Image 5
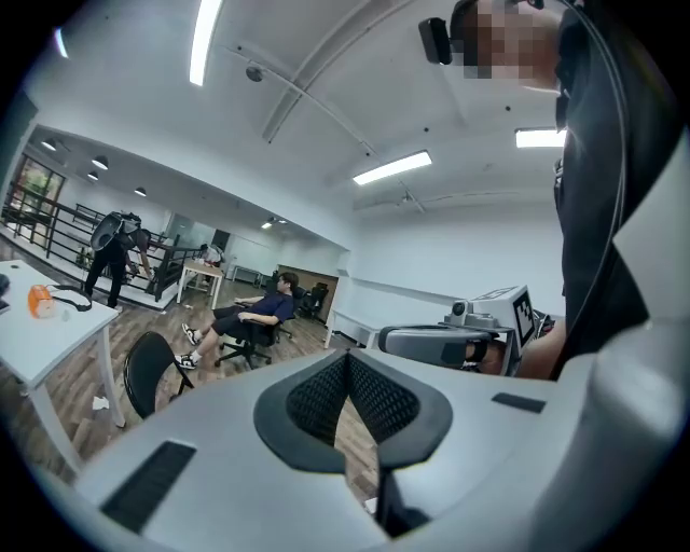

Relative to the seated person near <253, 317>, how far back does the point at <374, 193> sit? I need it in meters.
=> 1.81
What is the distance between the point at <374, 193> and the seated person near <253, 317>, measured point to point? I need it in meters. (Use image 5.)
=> 3.17
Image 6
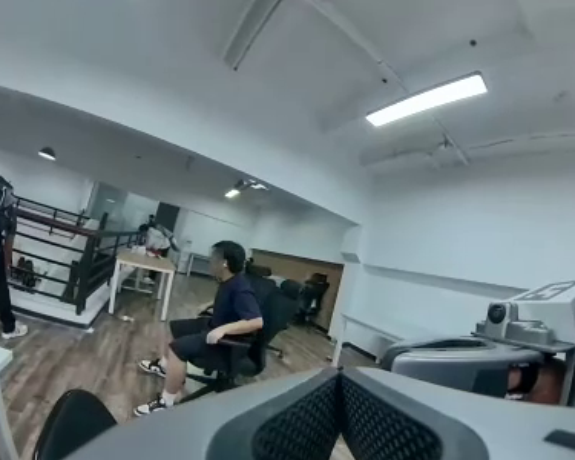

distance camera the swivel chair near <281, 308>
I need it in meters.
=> 1.82
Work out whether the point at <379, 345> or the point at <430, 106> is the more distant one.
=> point at <379, 345>
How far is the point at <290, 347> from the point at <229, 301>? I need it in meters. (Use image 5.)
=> 2.40
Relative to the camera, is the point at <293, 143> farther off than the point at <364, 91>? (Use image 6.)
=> yes
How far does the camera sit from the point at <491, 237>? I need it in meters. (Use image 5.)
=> 1.95
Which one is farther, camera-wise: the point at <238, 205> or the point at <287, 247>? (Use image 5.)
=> point at <287, 247>
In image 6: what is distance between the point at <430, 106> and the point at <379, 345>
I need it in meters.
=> 3.15
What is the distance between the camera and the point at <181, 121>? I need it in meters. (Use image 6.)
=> 2.50
